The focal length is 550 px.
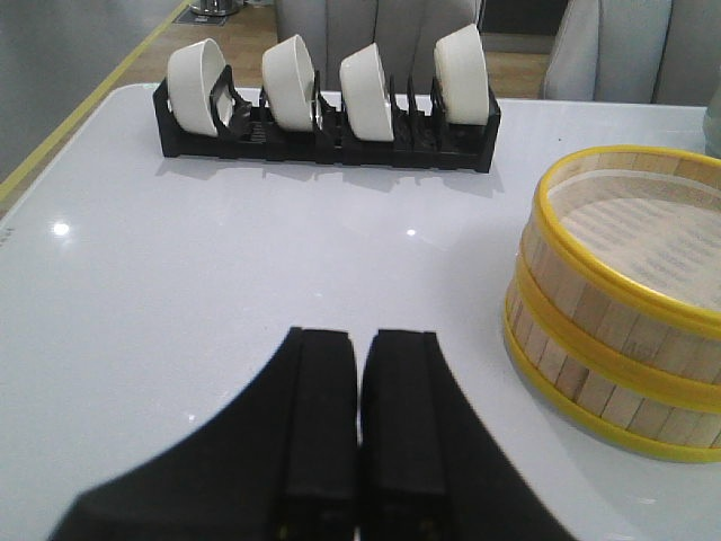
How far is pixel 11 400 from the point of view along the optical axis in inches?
15.63

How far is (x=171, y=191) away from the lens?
621 mm

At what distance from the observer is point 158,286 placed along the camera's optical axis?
49.7 cm

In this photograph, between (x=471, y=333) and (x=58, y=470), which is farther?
(x=471, y=333)

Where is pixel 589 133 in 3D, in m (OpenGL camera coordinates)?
(0.325, 0.159, -0.791)

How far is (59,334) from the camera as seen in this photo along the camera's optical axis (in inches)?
17.65

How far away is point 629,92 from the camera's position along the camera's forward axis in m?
1.025

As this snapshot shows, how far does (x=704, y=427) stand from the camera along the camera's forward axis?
1.197 feet

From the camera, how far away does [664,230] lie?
44.0 centimetres

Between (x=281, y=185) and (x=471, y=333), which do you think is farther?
(x=281, y=185)

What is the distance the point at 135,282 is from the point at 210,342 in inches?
4.17

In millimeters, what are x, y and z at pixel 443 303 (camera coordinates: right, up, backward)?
(74, -53, -499)

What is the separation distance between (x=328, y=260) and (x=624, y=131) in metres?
0.519

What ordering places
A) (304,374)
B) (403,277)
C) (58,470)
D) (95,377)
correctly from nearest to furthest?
(304,374)
(58,470)
(95,377)
(403,277)

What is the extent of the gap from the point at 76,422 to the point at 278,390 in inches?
14.21

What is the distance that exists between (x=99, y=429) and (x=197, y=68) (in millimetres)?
414

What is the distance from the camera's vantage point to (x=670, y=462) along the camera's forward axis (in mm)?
385

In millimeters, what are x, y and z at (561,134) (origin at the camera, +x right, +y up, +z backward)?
(282, 156, -783)

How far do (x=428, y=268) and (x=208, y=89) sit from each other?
0.344 metres

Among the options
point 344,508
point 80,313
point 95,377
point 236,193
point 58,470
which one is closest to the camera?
point 344,508

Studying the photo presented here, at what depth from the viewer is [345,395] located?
9.4 cm

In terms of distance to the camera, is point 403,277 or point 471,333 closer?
point 471,333

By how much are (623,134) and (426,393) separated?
0.808 meters
